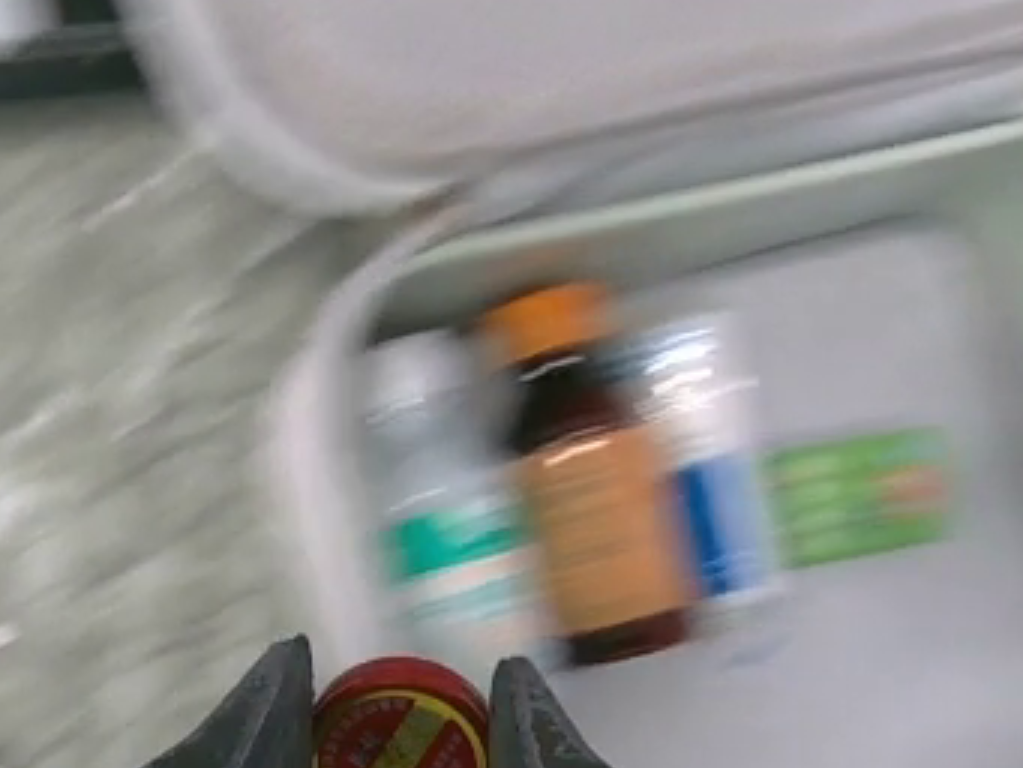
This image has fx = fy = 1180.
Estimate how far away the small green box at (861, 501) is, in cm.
35.2
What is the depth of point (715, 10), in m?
0.270
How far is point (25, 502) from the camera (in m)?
0.310
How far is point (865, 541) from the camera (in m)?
0.349
